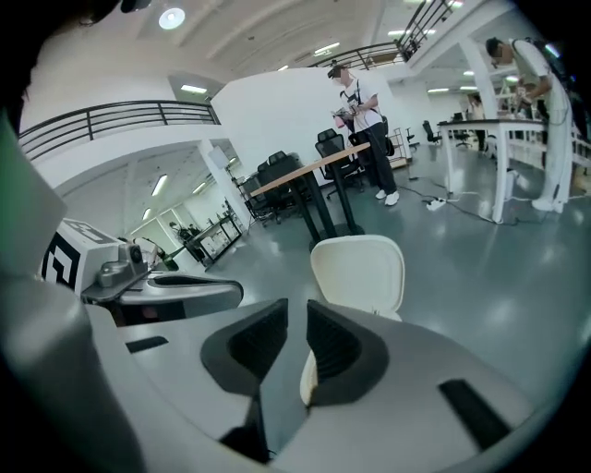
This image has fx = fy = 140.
Depth estimate for the lid located at (357,270), please. Answer: Approximately 0.27 metres.
Less than 5.1 metres from the camera: is that where the surface at (182,237) is? (yes/no) Answer: Yes.
Does the surface at (285,207) lie farther from the camera than the surface at (228,260)? (yes/no) Answer: Yes.
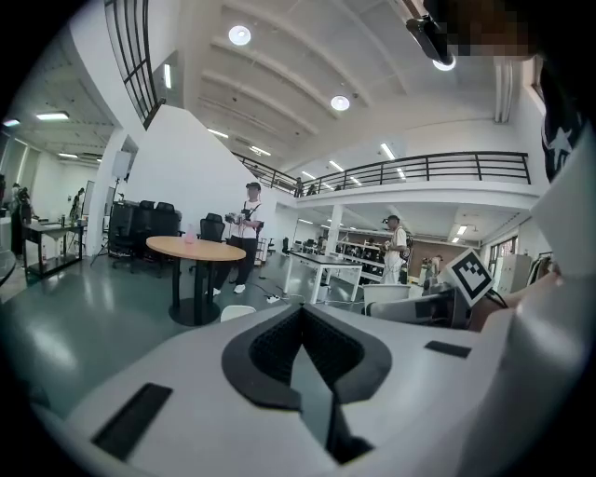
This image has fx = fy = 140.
Depth estimate for the bystander located at (250,233), please. Answer: Approximately 2.01 metres.
Less than 2 metres from the camera: is that where the surface at (322,118) is? (yes/no) Answer: No.
Does the surface at (309,203) lie farther from the camera than the surface at (345,194)? (yes/no) Answer: Yes.
